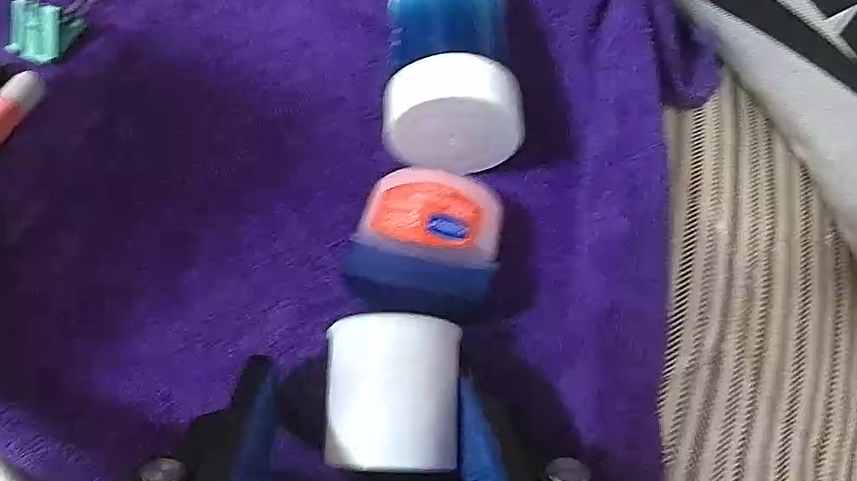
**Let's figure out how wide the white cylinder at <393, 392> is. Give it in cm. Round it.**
3 cm

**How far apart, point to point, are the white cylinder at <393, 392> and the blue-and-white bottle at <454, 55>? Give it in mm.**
82 mm

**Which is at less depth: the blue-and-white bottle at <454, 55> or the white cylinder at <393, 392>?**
The white cylinder

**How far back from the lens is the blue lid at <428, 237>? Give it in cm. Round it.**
12 cm

